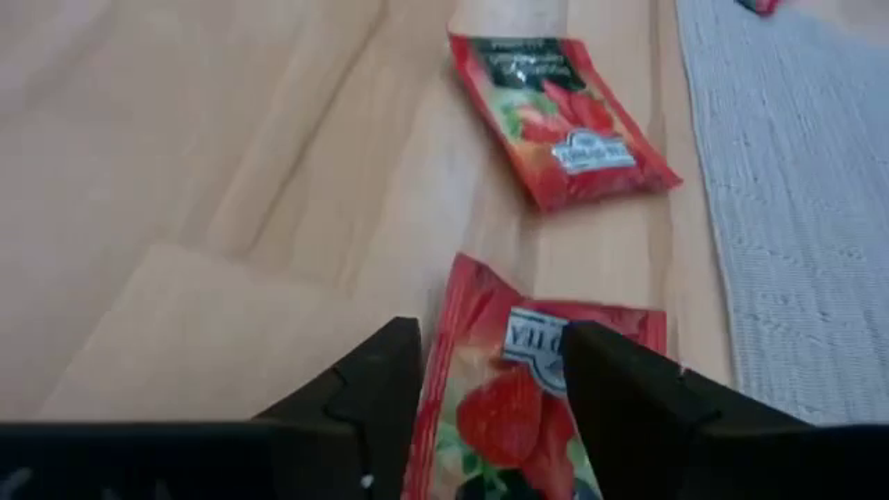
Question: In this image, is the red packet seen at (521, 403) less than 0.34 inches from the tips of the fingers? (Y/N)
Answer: N

